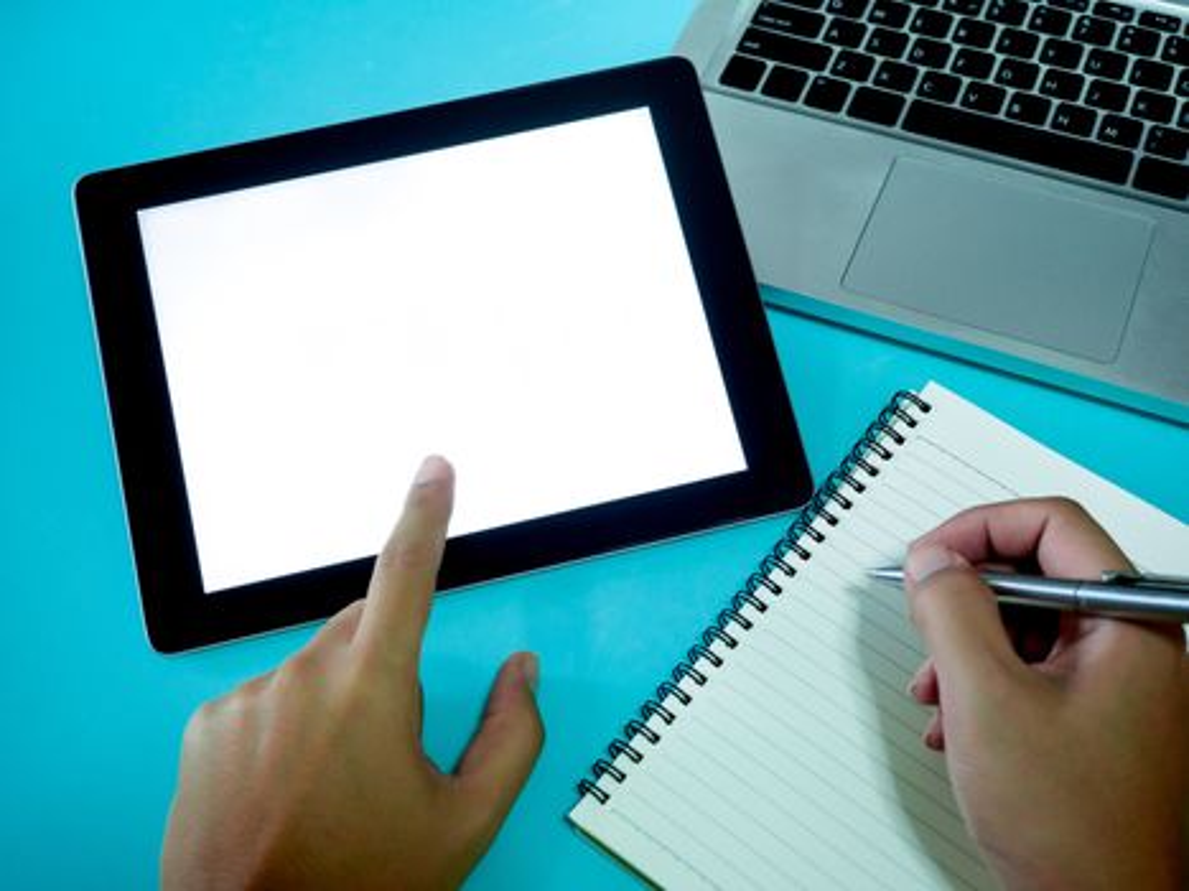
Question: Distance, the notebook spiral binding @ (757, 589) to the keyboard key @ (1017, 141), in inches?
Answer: Roughly 8.8 in in a straight line.

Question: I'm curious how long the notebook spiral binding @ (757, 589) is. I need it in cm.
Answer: It comes to about 18.8 cm.

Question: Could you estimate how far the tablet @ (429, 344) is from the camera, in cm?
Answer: Estimated at 64.0 cm.

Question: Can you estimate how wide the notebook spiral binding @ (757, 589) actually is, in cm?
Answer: Maybe 1.2 cm.

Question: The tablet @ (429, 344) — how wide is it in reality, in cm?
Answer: Approximately 23.7 cm.

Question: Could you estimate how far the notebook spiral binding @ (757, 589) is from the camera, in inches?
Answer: That's 25.2 in.

